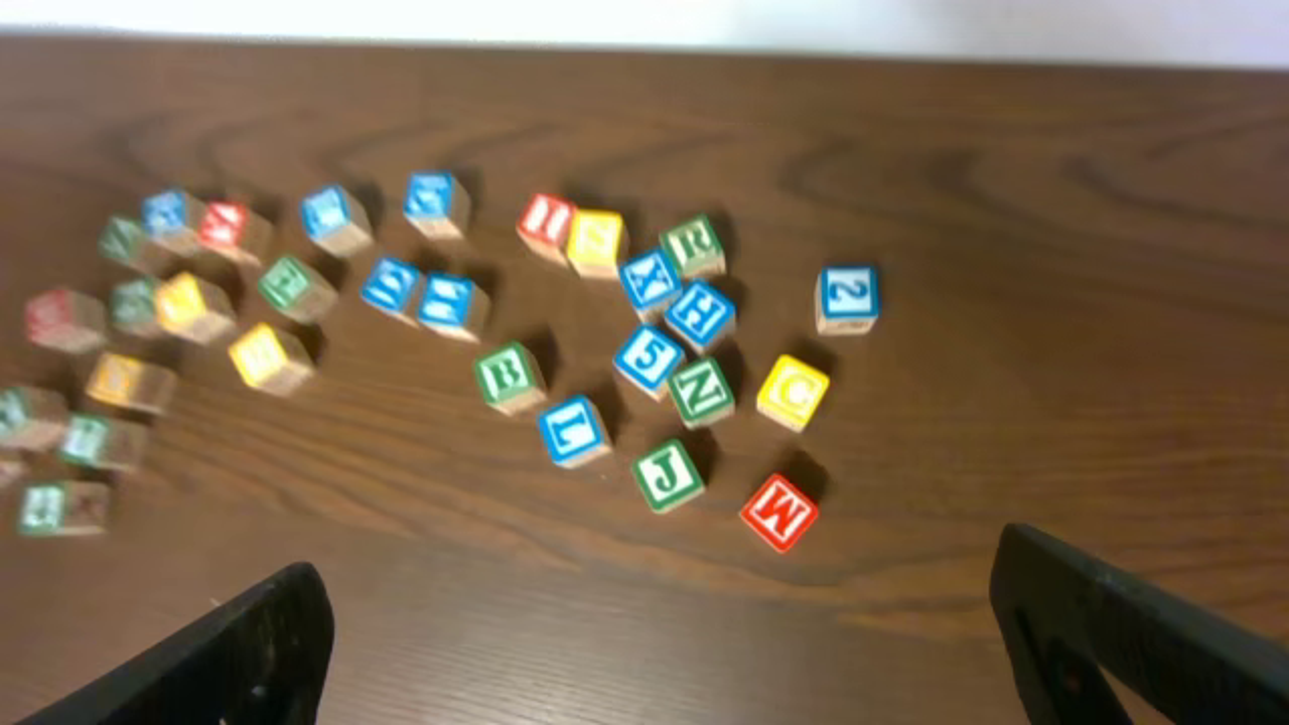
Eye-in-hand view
Suppose each object is pasted where the other one was. Is the blue block at x=391, y=282 now to the left or right of the wooden block at x=794, y=389?
a. right
b. left
-> a.
Would a hand coming straight in from the right edge of the frame pass the blue block at x=391, y=282's horizontal position before reaching the wooden block at x=794, y=389's?
a. no
b. yes
-> a.
